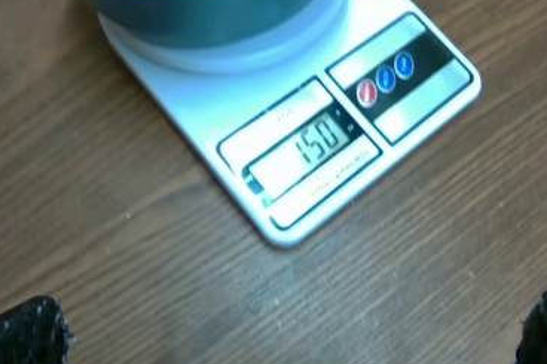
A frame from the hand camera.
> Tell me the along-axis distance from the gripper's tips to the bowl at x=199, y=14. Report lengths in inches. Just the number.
5.2
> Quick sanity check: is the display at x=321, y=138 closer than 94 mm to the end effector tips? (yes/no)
No
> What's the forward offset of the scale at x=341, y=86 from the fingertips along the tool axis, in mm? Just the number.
178
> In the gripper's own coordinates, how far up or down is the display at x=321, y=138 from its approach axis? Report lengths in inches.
down by 1.2
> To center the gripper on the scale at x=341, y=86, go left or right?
right
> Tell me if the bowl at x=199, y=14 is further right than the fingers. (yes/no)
No
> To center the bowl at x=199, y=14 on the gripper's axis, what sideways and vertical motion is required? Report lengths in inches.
left by 1.6, up by 1.5
